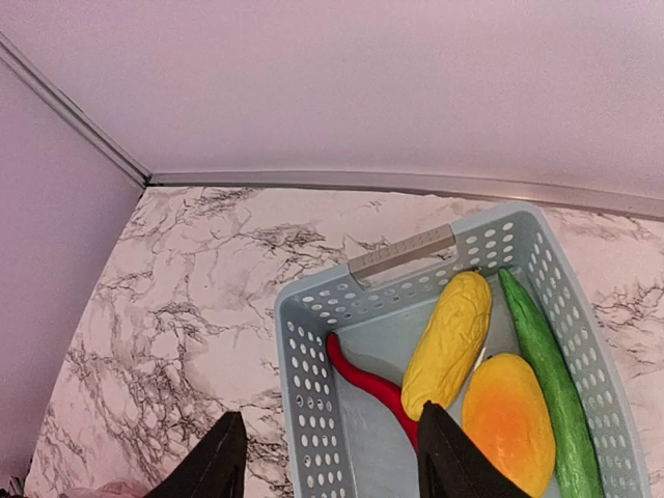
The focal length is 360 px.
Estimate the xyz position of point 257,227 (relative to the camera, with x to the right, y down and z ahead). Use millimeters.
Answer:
(-84, -23, 446)

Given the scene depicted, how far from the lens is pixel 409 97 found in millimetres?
301

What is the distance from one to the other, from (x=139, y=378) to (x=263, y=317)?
206 mm

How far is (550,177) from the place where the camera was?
31.1cm

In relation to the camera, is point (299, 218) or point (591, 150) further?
point (299, 218)

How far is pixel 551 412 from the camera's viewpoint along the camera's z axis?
0.20 m

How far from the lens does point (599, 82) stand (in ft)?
0.65

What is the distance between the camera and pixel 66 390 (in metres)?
0.47

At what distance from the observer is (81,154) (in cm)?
58.1

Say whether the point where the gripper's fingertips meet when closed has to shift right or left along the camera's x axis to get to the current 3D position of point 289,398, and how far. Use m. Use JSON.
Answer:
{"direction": "left", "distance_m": 0.026}

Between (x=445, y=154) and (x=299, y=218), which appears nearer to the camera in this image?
(x=445, y=154)

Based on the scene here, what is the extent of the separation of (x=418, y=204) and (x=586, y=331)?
220 millimetres

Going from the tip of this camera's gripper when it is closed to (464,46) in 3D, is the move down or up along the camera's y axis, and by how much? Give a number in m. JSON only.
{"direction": "up", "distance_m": 0.205}

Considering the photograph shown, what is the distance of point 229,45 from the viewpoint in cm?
31.4

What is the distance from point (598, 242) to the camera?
10.25 inches

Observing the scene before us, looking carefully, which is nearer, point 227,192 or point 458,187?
point 458,187

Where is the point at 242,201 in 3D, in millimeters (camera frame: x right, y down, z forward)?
(-114, -62, 484)

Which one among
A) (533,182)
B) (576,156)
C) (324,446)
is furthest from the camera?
(533,182)

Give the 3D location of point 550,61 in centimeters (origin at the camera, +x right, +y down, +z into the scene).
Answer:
(17.0, -13.9, 20.7)

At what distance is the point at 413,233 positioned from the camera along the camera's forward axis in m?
0.35

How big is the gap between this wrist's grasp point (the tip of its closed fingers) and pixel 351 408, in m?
0.21

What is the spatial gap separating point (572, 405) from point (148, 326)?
489 millimetres

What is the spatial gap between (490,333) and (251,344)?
237mm

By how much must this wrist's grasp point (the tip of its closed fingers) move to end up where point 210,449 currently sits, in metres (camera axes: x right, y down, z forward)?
(-0.029, -0.004, -0.023)

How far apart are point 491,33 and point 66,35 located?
533 mm

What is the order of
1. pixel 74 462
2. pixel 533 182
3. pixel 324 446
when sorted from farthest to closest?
pixel 74 462, pixel 533 182, pixel 324 446

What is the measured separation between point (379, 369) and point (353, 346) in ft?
0.11
